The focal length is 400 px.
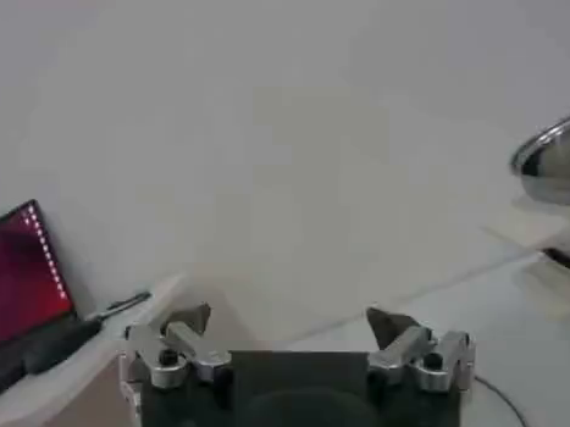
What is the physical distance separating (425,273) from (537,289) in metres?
0.360

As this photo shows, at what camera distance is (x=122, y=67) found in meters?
0.687

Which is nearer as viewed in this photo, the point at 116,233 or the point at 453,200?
the point at 453,200

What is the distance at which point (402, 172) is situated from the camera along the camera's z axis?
0.646 meters

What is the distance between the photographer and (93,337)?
57.5 centimetres

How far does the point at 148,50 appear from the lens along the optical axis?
2.207 feet

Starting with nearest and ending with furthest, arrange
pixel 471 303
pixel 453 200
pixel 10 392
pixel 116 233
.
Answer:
1. pixel 10 392
2. pixel 471 303
3. pixel 453 200
4. pixel 116 233

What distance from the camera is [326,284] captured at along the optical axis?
0.714 meters

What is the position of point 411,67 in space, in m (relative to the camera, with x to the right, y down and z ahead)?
(0.189, -0.218, 0.607)

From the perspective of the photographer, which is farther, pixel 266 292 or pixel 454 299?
pixel 266 292

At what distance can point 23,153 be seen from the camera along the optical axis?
29.85 inches

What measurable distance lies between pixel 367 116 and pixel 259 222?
0.831 feet

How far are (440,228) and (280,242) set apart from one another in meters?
0.265

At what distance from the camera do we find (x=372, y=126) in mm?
637

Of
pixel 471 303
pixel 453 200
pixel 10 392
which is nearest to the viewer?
pixel 10 392

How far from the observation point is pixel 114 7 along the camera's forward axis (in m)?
0.666

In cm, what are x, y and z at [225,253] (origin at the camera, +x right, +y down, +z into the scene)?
(-11.0, 7.3, 73.3)

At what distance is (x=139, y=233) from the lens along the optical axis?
0.753 metres

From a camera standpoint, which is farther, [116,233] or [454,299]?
[116,233]

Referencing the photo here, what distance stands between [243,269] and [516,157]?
0.485m

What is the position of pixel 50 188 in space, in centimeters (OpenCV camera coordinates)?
(-45.8, -4.9, 76.5)

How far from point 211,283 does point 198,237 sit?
92mm

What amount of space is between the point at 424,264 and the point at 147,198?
0.501 meters
